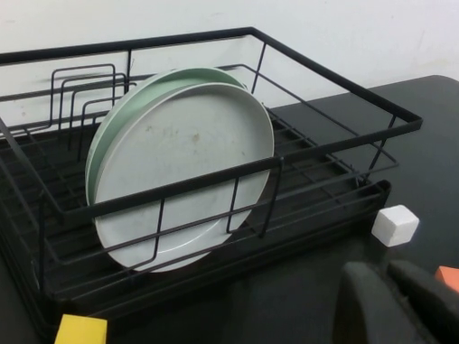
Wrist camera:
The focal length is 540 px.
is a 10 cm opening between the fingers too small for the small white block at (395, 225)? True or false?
false
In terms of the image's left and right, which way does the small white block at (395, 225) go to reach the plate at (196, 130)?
left
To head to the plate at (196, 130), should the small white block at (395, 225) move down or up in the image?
up
